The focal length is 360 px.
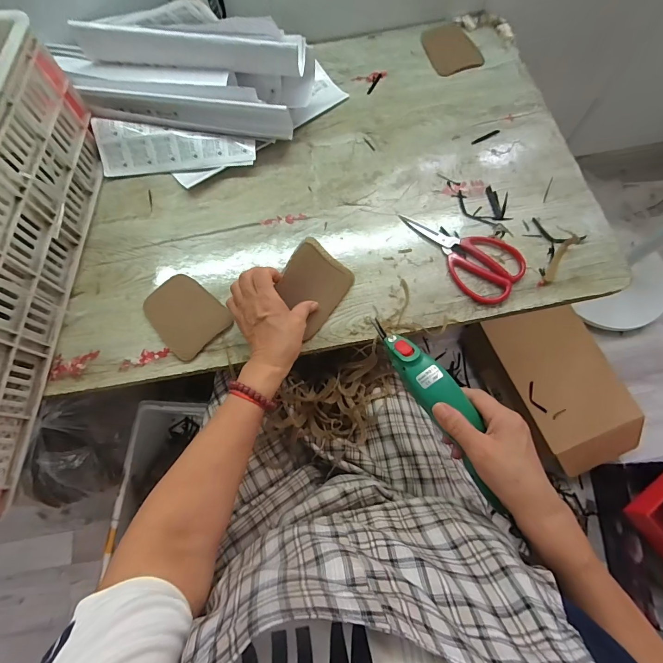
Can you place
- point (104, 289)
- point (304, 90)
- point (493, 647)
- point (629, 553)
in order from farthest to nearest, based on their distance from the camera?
point (629, 553), point (304, 90), point (104, 289), point (493, 647)

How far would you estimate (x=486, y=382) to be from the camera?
38.99 inches

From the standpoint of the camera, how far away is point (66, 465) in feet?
2.414

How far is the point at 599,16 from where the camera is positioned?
33.77 inches

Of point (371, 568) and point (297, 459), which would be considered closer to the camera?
point (371, 568)

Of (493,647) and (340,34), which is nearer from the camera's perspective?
(493,647)

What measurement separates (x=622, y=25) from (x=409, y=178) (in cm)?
79.1

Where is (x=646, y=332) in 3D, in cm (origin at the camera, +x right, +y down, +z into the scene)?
(91.5, 0.3, 103.9)

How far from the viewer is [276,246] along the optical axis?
21.18 inches

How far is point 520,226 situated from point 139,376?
1.928ft

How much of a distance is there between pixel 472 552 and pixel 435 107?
678 millimetres

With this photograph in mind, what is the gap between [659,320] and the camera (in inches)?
41.07

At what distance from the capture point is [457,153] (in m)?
0.593

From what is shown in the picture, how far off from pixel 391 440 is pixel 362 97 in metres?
0.595

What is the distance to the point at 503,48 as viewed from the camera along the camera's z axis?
684 mm

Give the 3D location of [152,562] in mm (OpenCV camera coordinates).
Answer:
(-142, 184, 284)

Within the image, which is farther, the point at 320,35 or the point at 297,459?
the point at 320,35

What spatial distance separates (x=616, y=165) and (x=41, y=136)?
1.563m

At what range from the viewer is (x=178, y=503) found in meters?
0.322

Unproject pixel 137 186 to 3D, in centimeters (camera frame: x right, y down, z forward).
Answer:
(-32.2, -24.0, 59.3)

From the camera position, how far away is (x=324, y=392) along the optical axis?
488 mm

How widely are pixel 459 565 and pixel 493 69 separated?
797mm

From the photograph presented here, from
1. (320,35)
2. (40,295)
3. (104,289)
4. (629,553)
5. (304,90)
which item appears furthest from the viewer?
(629,553)
